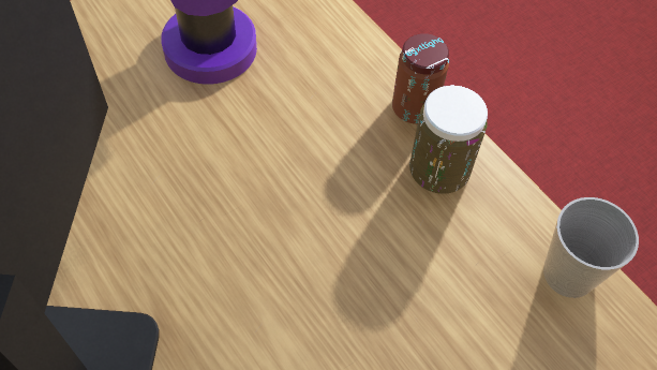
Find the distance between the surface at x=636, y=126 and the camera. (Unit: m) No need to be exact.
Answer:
Maybe 2.11 meters.
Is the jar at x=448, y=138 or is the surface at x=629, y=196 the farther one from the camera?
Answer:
The more distant is the surface at x=629, y=196.
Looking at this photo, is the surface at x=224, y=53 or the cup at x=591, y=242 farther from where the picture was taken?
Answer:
The surface at x=224, y=53, by depth.
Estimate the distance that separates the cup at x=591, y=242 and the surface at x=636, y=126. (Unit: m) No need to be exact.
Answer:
1.36 meters
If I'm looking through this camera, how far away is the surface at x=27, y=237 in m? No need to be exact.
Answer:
I'd say 0.67 meters.
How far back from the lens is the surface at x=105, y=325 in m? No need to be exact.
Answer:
0.85 meters or so.
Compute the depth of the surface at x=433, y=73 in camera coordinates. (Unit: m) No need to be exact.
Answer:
Maybe 0.93 meters.
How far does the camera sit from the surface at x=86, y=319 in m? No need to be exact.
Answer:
0.85 meters from the camera.
